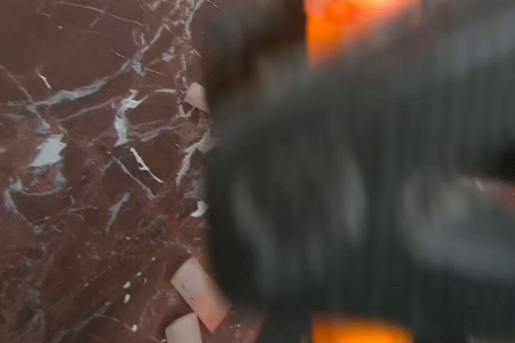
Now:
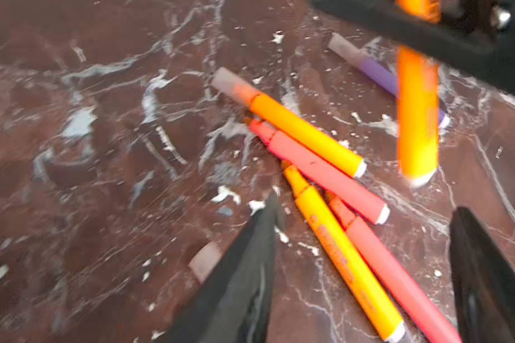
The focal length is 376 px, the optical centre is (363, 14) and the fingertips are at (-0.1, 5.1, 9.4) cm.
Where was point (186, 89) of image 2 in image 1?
[159, 107]
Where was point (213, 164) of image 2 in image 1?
[190, 180]
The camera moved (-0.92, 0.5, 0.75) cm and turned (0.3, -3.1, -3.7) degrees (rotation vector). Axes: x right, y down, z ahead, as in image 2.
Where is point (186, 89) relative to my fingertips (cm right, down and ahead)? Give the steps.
Match in image 1: (159, 107)
Lens distortion: small
Corrected for the turn = (159, 107) rotated by (-0.3, 3.1, 3.7) degrees = (179, 94)
Shift in x = 179 - 186 = -7 px, too small to triangulate
Depth by eye ≈ 28.5 cm
Right of the camera ≈ -13.5 cm
Down from the camera ≈ 5.3 cm
From the fingertips = (right, down, depth) - fingertips = (-13.5, 5.3, 28.5) - (-0.1, 5.1, 9.4) = (-13.4, 0.2, 19.1) cm
Would the fingertips close on that exact spot? no
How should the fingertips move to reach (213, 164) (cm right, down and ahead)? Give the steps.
Match in image 1: (190, 180)
Lens distortion: small
Corrected for the turn = (190, 180) rotated by (-0.3, 3.1, 3.7) degrees = (204, 168)
Shift in x = 204 - 213 = -9 px, too small to triangulate
Depth by eye ≈ 25.8 cm
Right of the camera ≈ -10.4 cm
Down from the camera ≈ 9.6 cm
From the fingertips = (right, down, depth) - fingertips = (-10.4, 9.6, 25.8) - (-0.1, 5.1, 9.4) = (-10.3, 4.5, 16.4) cm
Would the fingertips close on that exact spot? no
